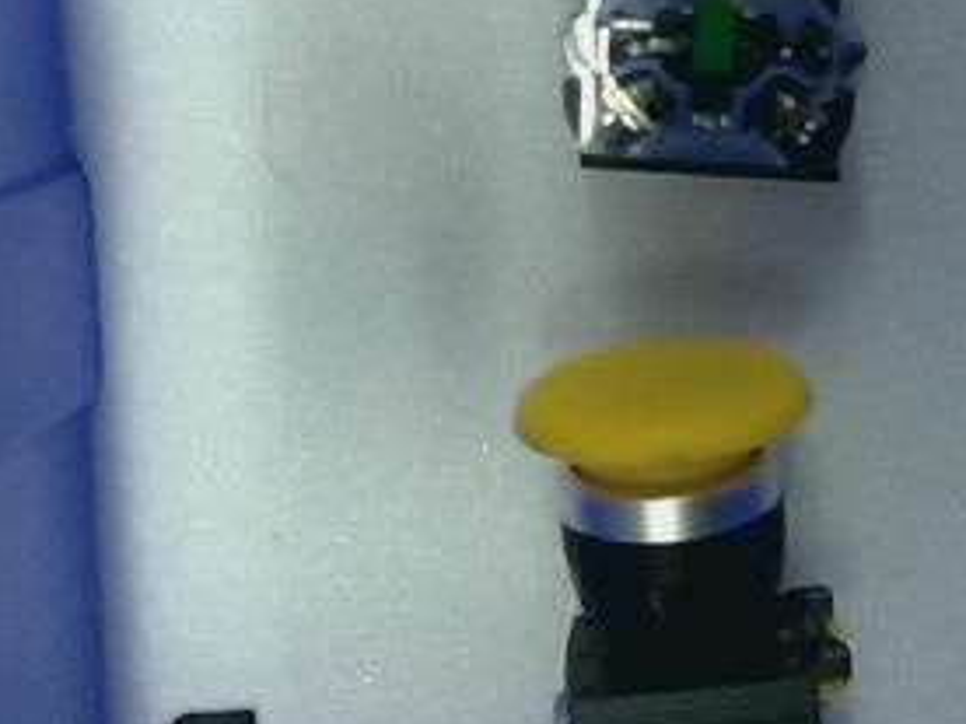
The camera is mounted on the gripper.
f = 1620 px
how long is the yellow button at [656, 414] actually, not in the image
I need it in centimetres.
3.7
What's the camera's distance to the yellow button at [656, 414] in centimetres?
21.0
